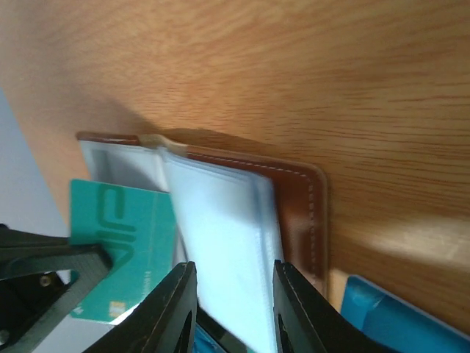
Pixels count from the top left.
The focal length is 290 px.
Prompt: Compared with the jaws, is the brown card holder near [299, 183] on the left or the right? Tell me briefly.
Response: Looks like right.

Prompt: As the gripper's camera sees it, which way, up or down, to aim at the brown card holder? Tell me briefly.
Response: Should be up.

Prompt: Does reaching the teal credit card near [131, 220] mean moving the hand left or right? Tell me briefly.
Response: Left, judging by the image.

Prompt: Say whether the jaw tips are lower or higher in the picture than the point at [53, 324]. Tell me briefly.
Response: In the picture, the jaw tips appear higher than the point at [53, 324].

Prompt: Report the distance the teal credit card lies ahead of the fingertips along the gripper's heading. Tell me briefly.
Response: That'd be 0.048m.

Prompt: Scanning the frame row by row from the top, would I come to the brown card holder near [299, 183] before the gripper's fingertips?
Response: Yes.

